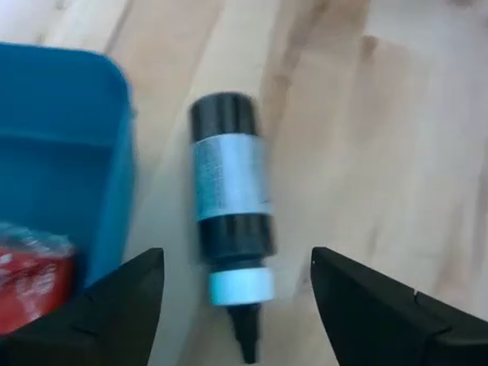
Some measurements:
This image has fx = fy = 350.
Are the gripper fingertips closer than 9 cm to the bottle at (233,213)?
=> yes
